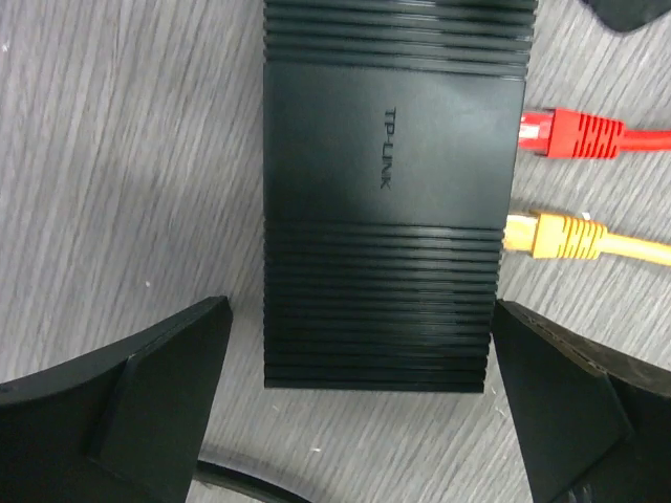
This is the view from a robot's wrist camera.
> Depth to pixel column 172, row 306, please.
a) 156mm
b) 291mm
a
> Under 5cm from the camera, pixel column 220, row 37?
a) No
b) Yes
a
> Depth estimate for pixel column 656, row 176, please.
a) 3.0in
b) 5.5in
b
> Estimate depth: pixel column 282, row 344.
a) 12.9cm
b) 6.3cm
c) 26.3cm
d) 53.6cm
a
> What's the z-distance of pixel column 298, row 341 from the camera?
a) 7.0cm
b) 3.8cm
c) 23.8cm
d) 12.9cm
d
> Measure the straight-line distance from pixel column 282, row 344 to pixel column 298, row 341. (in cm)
0.4cm
